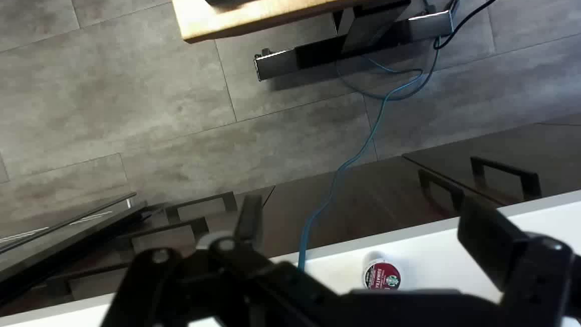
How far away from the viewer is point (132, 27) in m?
1.344

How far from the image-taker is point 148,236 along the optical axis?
35.30 inches

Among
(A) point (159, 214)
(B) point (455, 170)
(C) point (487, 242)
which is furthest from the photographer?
(A) point (159, 214)

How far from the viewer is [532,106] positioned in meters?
1.277

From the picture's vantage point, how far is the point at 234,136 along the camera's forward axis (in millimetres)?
1363

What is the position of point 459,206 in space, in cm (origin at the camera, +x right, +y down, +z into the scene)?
(26.2, 6.7, 57.0)

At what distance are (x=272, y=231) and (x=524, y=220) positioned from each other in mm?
402

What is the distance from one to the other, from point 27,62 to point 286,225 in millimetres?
1290

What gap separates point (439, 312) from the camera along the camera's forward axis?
3.49 inches

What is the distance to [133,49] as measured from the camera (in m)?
1.353

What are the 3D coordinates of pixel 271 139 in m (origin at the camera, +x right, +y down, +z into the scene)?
(-0.069, -0.088, 1.354)

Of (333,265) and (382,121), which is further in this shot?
(382,121)

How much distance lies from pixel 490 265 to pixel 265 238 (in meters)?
0.537

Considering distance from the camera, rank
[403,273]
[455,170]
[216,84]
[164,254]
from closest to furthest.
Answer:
[164,254], [403,273], [455,170], [216,84]

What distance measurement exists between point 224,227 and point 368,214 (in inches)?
17.03

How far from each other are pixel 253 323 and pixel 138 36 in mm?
1453

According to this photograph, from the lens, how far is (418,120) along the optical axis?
4.297ft

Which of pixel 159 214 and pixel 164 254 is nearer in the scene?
pixel 164 254

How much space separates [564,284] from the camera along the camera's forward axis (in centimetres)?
9.0

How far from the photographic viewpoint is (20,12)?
1.373 meters

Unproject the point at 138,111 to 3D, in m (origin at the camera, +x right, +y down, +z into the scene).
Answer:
(-0.567, -0.196, 1.378)

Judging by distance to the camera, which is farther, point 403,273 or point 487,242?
point 403,273

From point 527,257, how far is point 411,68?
1288 millimetres
